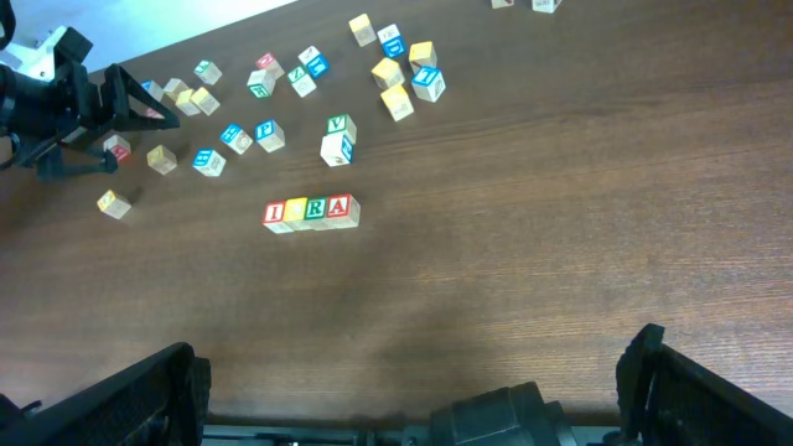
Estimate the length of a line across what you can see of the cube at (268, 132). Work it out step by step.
Real span ≈ 4.3 cm
Edge pixels: (263, 122), (276, 149)
Span in the image = √((276 - 263)² + (149 - 122)²) = 30 px
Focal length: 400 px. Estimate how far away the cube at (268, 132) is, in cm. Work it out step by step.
Distance from the camera = focal length × real span / span in the image = 400 × 4.3 / 30 = 57.3 cm
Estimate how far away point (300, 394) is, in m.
0.427
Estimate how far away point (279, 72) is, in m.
0.684
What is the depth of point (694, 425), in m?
0.073
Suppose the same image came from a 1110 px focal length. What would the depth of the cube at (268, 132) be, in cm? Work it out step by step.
Distance from the camera = focal length × real span / span in the image = 1110 × 4.3 / 30 = 159.1 cm
